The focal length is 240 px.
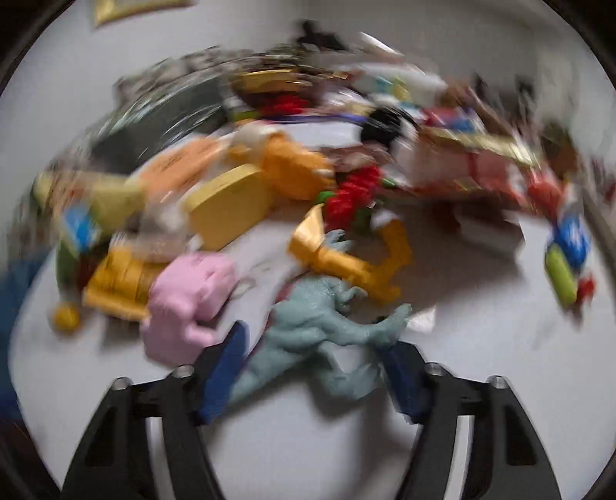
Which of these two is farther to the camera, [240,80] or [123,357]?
[240,80]

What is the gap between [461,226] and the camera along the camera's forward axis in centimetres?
14.8

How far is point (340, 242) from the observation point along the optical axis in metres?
0.136

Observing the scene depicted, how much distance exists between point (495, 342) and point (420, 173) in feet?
0.490

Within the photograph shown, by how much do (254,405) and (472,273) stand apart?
164 mm

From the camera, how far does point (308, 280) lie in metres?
0.119

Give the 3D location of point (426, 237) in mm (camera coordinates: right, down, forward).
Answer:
(88, -23, 163)

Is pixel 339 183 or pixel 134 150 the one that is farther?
pixel 134 150

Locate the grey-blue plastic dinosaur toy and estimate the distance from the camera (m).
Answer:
[308, 326], 0.102 m

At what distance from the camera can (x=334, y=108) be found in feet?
0.988

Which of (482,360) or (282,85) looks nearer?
(482,360)

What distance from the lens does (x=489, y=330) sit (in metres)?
0.115

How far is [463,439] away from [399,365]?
74 mm

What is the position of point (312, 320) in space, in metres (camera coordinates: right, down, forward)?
(0.001, 0.024, 0.102)

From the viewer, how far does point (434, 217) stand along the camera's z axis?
0.176m

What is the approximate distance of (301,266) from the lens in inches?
6.11

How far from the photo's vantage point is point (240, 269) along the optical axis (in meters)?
0.157

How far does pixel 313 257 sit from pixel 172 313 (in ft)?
0.255
